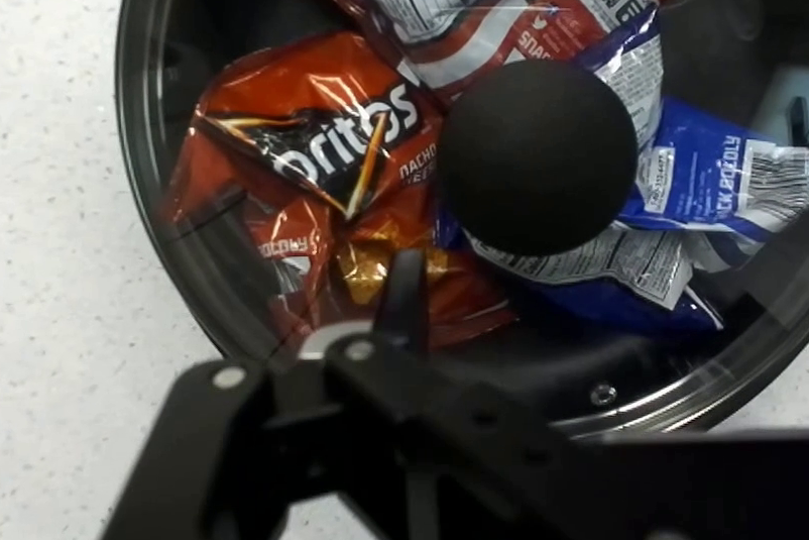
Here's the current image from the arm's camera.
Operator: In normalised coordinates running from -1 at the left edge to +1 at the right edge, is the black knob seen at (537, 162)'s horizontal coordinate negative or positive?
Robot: Positive.
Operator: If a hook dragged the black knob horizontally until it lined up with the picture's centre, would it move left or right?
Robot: Left.
